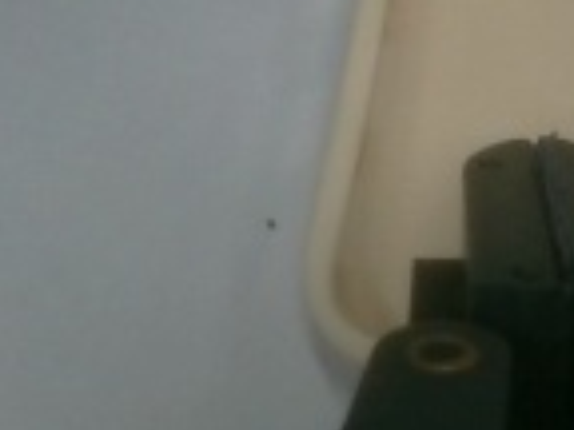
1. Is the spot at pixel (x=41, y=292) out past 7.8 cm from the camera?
yes
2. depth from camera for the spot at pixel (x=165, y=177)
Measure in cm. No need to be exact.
That's 13 cm.
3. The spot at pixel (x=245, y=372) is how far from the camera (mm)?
The camera is 119 mm from the spot at pixel (x=245, y=372).
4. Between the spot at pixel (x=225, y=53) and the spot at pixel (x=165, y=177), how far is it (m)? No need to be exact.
Roughly 0.02 m in a straight line.
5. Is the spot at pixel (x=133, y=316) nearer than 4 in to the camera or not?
no
